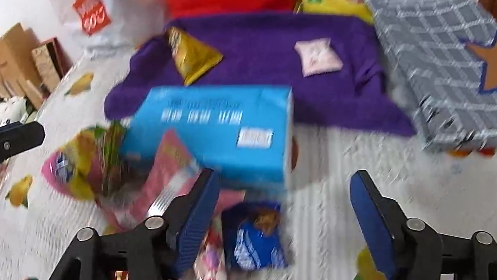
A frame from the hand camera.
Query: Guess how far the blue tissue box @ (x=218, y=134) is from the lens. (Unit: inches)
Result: about 7.7 in
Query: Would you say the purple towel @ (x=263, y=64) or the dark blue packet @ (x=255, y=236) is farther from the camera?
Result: the purple towel
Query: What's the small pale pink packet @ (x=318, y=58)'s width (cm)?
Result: about 4.9 cm
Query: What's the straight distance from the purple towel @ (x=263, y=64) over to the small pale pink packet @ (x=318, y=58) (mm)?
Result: about 77 mm
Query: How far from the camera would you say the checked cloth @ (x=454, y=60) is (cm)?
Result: about 30.3 cm
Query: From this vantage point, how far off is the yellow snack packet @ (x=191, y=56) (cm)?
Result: about 32.8 cm
